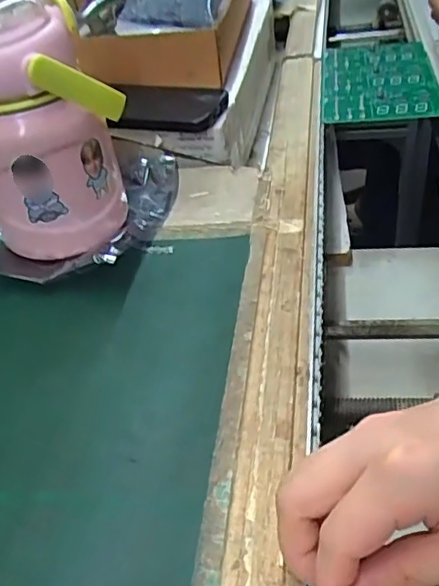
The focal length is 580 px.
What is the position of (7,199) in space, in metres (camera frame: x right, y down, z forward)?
(-0.148, -0.065, 0.412)

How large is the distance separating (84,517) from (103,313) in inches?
6.04

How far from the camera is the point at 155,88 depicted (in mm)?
569

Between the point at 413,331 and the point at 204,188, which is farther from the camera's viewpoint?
the point at 204,188

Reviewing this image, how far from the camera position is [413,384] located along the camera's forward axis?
0.472 meters

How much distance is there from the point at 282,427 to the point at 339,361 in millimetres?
201

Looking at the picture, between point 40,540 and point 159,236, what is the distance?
0.249 meters

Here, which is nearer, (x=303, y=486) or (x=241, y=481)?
(x=303, y=486)

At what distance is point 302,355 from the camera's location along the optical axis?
34.2 cm

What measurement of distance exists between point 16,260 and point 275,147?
25.9cm

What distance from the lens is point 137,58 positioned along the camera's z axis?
1.832 feet

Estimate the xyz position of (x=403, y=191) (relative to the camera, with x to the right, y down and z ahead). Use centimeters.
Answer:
(34.3, -18.9, 107.5)

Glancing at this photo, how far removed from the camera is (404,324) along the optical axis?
456 millimetres

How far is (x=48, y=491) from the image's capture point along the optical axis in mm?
290

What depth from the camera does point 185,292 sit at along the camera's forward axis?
40.4 centimetres

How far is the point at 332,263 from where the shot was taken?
0.577m

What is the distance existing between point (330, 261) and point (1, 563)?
409 millimetres

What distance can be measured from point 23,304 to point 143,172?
175 mm

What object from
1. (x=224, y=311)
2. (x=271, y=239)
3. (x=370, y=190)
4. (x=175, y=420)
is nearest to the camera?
(x=175, y=420)

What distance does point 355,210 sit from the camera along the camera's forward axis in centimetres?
158.6

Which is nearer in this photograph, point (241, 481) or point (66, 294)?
point (241, 481)

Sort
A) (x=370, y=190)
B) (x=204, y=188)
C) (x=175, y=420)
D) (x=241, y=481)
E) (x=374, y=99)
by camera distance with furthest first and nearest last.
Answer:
(x=370, y=190)
(x=374, y=99)
(x=204, y=188)
(x=175, y=420)
(x=241, y=481)

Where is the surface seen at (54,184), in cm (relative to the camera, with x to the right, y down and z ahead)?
(-11.3, -7.4, 40.6)
